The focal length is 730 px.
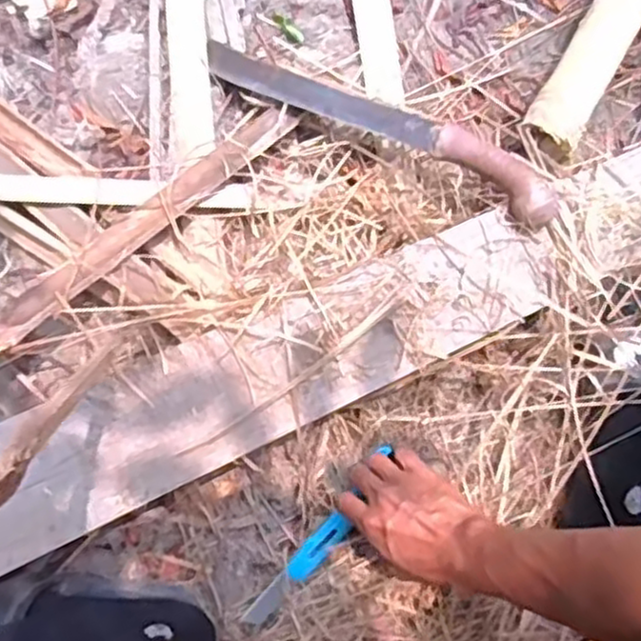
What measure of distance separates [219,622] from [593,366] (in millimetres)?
419

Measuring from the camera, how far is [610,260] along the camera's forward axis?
2.083 feet

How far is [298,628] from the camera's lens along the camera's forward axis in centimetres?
68.9

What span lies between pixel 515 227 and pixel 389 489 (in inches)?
9.81

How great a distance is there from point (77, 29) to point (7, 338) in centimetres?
36.8

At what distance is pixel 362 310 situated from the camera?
24.04 inches

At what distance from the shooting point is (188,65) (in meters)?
0.77

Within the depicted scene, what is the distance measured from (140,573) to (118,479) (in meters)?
0.16

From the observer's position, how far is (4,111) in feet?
2.52

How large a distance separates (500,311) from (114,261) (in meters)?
0.35

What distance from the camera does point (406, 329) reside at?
0.62 m

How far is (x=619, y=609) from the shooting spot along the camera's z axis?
0.39 m

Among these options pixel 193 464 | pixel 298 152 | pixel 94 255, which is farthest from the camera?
pixel 298 152

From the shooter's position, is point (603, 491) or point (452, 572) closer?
point (452, 572)

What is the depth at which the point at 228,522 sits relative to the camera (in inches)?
27.80

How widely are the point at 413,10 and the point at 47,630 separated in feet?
2.23

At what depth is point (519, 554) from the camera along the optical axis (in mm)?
488

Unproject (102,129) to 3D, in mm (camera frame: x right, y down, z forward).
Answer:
(-225, -200, 767)

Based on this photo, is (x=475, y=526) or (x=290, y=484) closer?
(x=475, y=526)

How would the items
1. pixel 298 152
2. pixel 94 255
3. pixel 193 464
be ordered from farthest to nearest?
pixel 298 152
pixel 94 255
pixel 193 464

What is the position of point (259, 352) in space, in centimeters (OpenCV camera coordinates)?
(-4.8, 2.5, 60.7)

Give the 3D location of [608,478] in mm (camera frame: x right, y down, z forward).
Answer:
(242, 132, 609)
